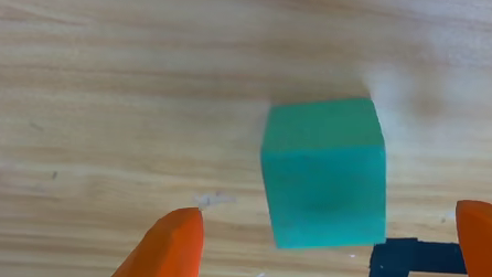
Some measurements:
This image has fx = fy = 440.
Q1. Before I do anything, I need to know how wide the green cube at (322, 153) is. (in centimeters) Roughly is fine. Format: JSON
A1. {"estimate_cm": 4}

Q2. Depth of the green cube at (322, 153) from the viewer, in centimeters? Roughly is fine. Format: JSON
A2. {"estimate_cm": 14}

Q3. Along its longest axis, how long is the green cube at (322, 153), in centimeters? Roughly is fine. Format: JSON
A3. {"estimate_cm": 6}

